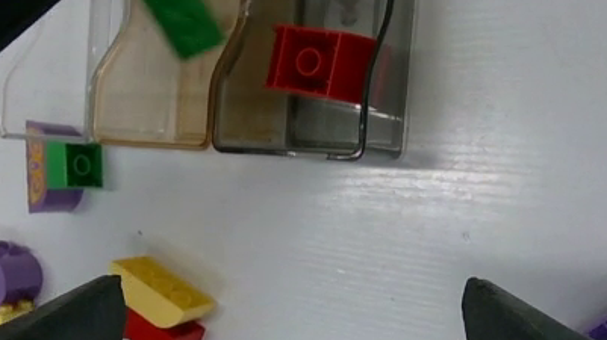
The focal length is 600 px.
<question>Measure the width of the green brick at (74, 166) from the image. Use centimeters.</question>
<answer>3.5 centimeters</answer>
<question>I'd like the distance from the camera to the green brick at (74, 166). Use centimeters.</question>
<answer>38.9 centimeters</answer>
